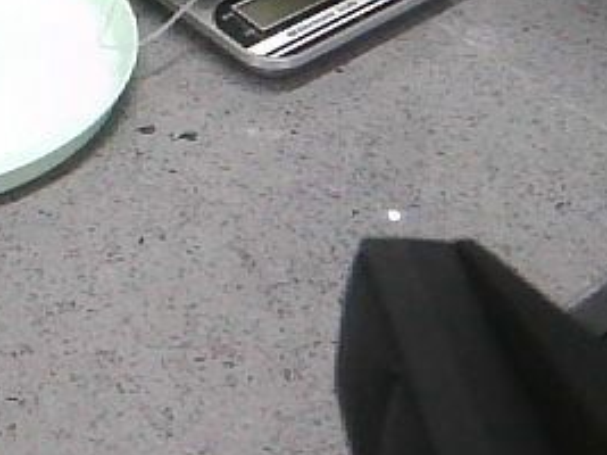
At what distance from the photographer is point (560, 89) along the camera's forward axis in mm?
494

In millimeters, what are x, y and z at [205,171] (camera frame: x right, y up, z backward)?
(-38, 21, -436)

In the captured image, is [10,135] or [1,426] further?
[10,135]

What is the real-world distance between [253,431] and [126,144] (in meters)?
0.138

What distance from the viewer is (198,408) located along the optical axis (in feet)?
1.189

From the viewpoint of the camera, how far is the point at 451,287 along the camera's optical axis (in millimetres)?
109

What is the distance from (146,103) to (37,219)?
7.9 cm

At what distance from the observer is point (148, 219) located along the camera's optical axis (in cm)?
41.6

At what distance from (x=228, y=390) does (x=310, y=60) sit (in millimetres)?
161

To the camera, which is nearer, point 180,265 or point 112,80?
point 180,265

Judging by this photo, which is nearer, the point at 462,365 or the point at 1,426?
the point at 462,365

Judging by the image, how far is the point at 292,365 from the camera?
37.8cm

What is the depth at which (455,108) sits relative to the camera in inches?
18.87

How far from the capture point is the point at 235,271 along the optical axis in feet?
1.323

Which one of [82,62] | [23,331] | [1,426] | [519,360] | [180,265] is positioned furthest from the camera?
[82,62]

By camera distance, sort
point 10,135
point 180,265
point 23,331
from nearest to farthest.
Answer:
point 23,331, point 180,265, point 10,135

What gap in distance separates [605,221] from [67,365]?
0.207 meters

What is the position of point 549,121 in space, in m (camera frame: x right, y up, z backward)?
(0.101, 0.045, -0.479)

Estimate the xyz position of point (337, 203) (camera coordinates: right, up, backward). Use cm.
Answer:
(1.3, 0.9, -43.2)

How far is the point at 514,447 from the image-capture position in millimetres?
92

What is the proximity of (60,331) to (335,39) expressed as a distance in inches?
7.08

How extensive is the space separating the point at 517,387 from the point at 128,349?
28.9cm

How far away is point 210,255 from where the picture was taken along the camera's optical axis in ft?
1.336
